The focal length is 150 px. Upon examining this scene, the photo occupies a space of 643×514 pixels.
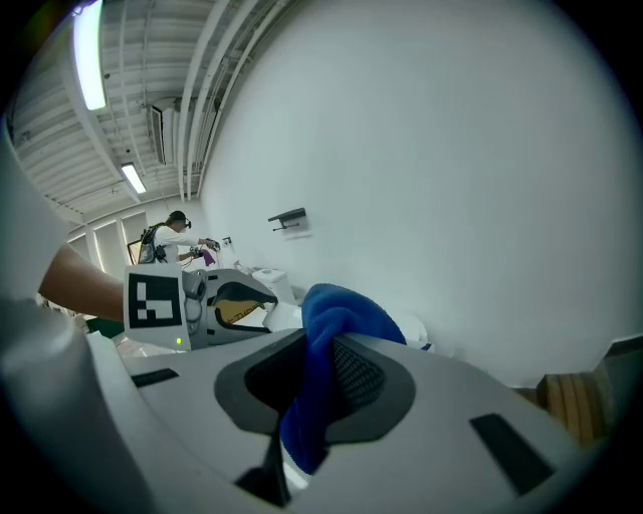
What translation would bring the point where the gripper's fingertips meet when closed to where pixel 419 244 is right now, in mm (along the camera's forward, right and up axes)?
(428, 387, 103)

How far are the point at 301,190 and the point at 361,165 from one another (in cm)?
39.8

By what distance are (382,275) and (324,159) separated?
0.64m

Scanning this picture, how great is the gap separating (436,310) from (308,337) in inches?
27.60

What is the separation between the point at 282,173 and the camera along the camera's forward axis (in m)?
0.92

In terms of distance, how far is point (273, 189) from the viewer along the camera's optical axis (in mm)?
1042

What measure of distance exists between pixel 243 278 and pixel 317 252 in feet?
2.40

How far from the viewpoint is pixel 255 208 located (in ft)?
4.32

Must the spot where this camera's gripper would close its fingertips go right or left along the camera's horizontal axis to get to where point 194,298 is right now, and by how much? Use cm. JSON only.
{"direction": "left", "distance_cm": 14.5}

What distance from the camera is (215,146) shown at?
168.6cm

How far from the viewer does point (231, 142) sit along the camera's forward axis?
1.31 m

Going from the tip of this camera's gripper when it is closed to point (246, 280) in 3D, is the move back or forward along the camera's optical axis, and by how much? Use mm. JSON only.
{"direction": "forward", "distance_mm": 109}

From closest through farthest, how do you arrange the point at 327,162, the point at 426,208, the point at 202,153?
1. the point at 426,208
2. the point at 327,162
3. the point at 202,153

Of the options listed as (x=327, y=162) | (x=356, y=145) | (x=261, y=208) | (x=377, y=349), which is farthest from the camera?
(x=261, y=208)

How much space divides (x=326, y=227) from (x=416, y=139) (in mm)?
584

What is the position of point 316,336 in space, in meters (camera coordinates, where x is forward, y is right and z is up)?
(0.096, -0.003, -0.053)

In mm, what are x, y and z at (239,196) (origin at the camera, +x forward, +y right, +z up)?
(1497, -902, 672)

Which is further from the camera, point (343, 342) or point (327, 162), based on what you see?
point (327, 162)

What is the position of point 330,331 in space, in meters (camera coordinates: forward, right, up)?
(0.096, 0.005, -0.050)

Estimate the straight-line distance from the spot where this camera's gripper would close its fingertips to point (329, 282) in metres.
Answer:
0.86

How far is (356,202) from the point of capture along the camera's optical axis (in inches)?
26.03

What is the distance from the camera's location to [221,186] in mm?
1846

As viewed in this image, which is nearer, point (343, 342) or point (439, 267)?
point (343, 342)

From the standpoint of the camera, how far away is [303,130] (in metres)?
0.70

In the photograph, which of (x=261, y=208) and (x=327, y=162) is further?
(x=261, y=208)

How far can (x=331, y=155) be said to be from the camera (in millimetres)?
658

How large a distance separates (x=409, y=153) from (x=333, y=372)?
25.98 inches
